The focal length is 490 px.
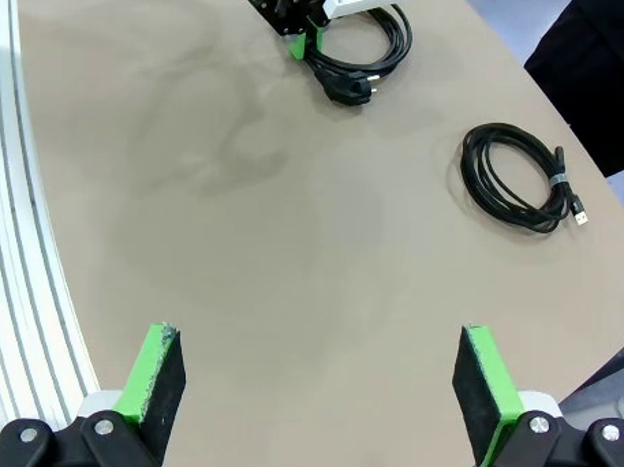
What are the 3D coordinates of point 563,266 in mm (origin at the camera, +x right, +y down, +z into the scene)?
(267, 38, 476)

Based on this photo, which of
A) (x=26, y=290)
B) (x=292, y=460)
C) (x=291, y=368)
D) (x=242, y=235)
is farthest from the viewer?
(x=26, y=290)

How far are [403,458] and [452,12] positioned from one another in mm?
565

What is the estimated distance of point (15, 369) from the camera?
479 millimetres

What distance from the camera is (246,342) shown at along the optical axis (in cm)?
39.9

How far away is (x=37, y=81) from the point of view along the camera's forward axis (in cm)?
47.3

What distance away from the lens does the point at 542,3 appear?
221.3cm

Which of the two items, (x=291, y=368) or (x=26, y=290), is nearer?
(x=291, y=368)

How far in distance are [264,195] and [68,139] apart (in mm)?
209

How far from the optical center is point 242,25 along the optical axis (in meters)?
0.547

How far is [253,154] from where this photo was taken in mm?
474

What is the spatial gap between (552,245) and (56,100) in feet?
1.821

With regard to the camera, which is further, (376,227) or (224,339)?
(376,227)

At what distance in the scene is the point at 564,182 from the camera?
49.8 centimetres

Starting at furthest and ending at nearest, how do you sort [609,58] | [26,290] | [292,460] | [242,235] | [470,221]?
[609,58]
[26,290]
[470,221]
[242,235]
[292,460]

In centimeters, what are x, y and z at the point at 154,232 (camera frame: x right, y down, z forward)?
(-14.0, 0.0, 42.5)

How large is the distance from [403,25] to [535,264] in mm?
336

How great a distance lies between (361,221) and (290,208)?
6.8 cm

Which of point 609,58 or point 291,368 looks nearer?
point 291,368

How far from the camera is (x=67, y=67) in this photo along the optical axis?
0.486 m

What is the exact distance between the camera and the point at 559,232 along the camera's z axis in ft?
1.621

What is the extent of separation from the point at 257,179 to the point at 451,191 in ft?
0.648

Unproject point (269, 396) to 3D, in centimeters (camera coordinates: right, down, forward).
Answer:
(-3.4, 13.2, 38.3)
